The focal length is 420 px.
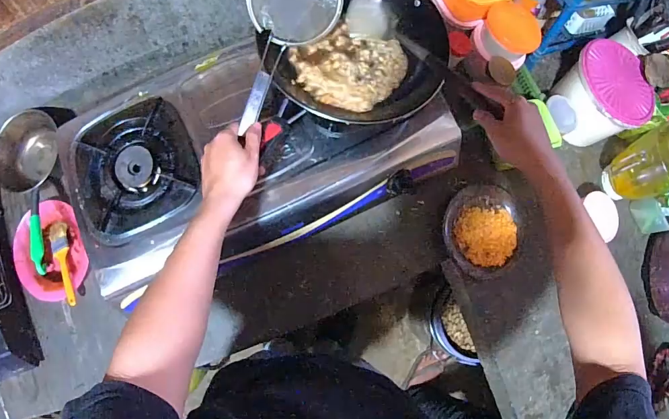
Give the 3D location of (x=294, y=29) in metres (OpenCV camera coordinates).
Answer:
(-0.061, -0.276, 0.593)

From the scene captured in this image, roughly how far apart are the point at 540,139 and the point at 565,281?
0.533 ft

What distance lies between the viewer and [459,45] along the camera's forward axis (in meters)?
0.80

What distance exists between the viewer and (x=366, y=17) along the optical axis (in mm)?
654

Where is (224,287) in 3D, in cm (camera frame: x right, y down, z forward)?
(-19.7, 14.0, 71.7)

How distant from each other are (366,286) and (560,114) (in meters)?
0.56

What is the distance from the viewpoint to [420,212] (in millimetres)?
840

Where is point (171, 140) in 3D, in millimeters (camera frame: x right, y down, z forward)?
(-284, -119, 677)

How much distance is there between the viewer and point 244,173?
492 mm

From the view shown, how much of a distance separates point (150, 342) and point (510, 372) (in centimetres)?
74.0

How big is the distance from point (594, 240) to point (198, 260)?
41.4 cm

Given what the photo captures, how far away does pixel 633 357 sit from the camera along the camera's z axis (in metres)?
0.31

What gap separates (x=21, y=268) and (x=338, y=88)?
2.429ft

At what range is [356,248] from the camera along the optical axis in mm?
811

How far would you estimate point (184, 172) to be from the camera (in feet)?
2.22

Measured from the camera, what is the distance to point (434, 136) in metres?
0.74

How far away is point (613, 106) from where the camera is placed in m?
0.70

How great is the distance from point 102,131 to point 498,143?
0.67m
